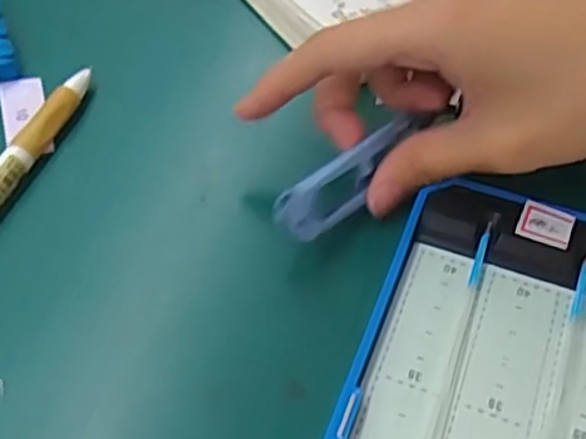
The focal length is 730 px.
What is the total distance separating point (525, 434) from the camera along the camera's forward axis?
0.725 feet

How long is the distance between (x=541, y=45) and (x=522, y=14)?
12mm

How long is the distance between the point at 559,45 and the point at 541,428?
116 millimetres

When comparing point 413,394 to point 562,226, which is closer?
point 413,394

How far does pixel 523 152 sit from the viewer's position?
243 mm

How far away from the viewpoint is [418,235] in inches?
10.41

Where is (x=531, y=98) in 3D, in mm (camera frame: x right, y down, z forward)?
(76, -38, 233)

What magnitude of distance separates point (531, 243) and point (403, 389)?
72 millimetres

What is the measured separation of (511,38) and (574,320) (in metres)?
0.10

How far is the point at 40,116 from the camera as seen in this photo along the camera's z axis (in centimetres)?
29.3

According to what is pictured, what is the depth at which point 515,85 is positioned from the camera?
23.3 centimetres

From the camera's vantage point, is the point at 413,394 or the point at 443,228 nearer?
the point at 413,394

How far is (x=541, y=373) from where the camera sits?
0.23 metres

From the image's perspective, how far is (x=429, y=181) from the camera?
26.9 cm

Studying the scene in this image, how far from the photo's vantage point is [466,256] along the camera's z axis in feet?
0.85

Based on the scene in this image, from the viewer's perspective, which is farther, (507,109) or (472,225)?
(472,225)

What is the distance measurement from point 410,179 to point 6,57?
0.601 ft

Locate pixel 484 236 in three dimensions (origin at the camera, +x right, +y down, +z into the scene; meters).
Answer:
(0.068, 0.006, 0.260)

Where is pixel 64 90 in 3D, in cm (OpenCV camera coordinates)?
(-9.6, -5.4, 30.2)

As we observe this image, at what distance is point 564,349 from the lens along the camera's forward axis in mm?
239
